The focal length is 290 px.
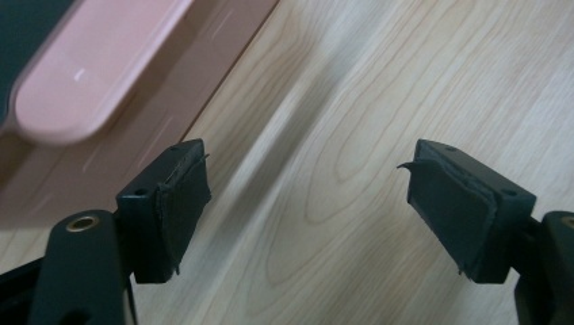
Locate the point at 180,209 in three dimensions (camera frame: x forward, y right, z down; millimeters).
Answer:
(83, -30, 13)

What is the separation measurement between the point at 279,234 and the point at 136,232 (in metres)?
0.064

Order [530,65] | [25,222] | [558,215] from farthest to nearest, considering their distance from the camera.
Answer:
[530,65] → [25,222] → [558,215]

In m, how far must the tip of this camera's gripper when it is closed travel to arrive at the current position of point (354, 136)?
0.030

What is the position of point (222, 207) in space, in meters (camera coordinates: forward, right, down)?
(0.132, -0.028, 0.021)

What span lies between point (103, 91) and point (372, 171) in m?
0.098

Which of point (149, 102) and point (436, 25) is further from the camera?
point (436, 25)

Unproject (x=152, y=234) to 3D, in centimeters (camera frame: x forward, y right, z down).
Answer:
(7.1, -3.3, 1.8)

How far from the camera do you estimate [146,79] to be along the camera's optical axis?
103 millimetres

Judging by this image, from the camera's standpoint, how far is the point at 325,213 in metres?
0.122

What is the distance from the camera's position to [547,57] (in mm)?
117

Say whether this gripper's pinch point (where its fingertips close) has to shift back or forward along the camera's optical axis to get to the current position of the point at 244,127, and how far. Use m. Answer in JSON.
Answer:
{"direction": "forward", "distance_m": 0.026}

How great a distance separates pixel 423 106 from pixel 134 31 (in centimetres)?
10.9

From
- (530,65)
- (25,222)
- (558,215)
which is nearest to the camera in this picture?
(558,215)

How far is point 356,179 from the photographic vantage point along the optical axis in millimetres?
122

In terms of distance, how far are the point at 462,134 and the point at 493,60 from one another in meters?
0.036

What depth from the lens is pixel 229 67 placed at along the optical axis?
0.471 ft

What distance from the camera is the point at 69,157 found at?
0.093m

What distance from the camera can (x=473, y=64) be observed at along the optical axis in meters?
0.123

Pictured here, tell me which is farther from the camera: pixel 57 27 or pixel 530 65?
pixel 530 65

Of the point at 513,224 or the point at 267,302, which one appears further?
the point at 267,302

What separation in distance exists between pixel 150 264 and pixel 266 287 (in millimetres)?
59

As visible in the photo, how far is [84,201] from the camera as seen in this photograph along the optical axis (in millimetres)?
110

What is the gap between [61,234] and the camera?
0.064 m

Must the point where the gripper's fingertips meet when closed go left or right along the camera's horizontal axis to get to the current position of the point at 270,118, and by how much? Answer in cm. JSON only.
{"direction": "left", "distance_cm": 1.8}

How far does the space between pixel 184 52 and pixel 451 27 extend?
0.115 metres

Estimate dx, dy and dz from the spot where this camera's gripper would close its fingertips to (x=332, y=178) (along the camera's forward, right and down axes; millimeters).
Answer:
(12, 9, 0)
